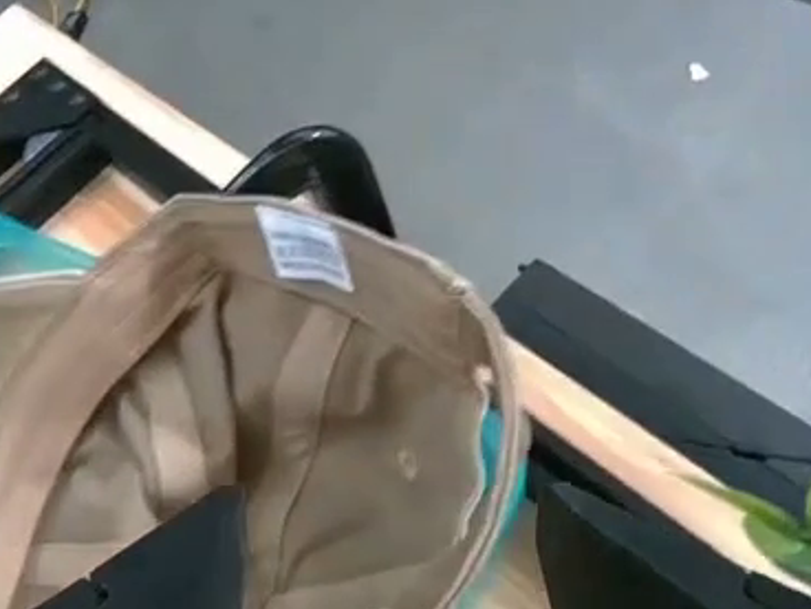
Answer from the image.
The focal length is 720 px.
**Robot, how far are your fingertips from the beige hat?
(A) 26 centimeters
(B) 13 centimeters**
(B) 13 centimeters

